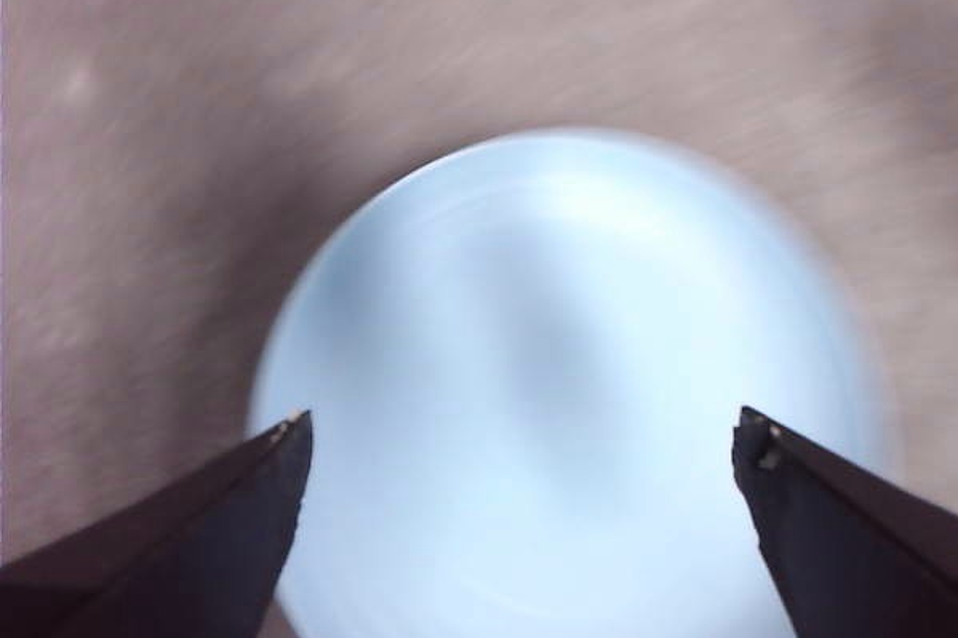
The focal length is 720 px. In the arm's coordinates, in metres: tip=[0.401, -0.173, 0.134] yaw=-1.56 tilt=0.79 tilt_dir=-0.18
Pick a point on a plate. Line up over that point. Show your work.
Plate: pixel (560, 414)
Going straight down, the gripper lands at: (460, 510)
Offset right in the picture ~ 0.033 m
Offset up in the picture ~ 0.032 m
Picture right, in the arm's axes = (cos(yaw), sin(yaw)) = (cos(-1.56), sin(-1.56)) = (0.011, -1.000)
Picture up, in the arm's axes = (-sin(yaw), cos(yaw)) = (1.000, 0.011)
Move = offset right * picture right + offset up * picture up = 0.033 * (0.011, -1.000) + 0.032 * (1.000, 0.011) = (0.032, -0.033) m
Goal = tip + move = (0.401, -0.173) + (0.032, -0.033) = (0.433, -0.206) m
Length of the move = sqrt(0.032**2 + (-0.033)**2) = 0.046 m
Lined up before the move (within 0.02 m)? 0.046 >= 0.02, so no
